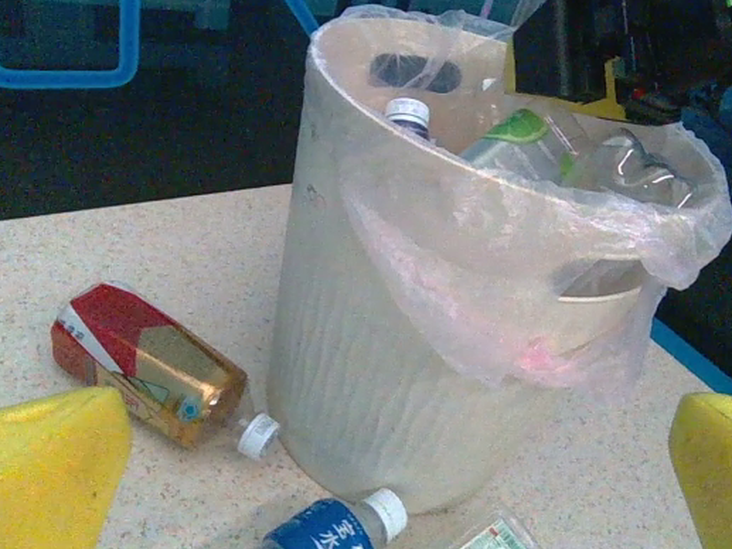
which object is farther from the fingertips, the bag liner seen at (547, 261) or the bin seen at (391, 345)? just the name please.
The bin

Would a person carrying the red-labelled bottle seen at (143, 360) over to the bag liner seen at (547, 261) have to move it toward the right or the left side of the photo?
Right

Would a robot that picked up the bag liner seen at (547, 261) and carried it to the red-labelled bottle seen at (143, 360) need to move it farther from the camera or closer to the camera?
Farther

